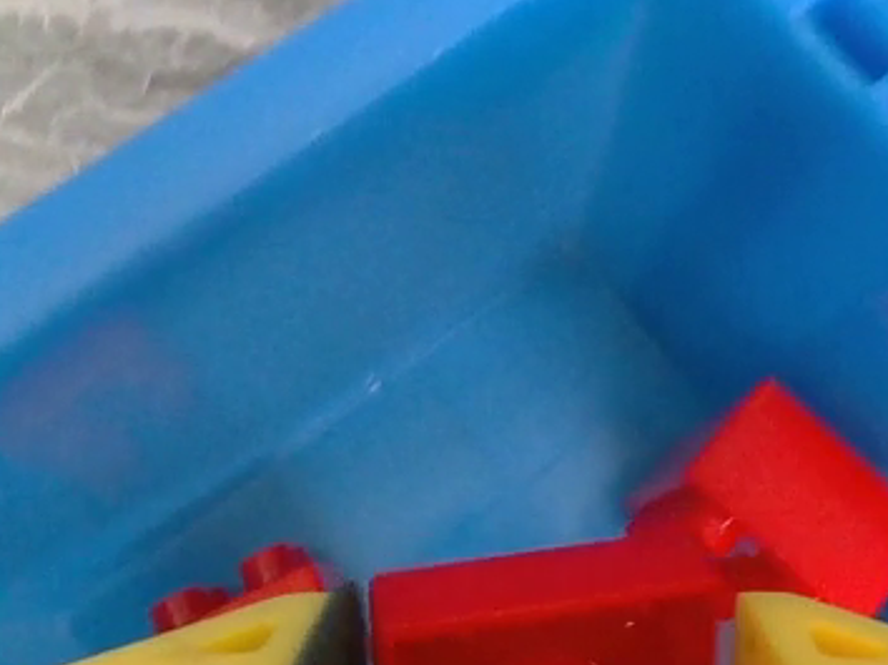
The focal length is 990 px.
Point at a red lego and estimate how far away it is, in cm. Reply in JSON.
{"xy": [778, 500], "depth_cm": 13.7}
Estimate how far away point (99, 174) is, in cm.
9.7
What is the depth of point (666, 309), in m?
0.189
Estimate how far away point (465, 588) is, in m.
0.090
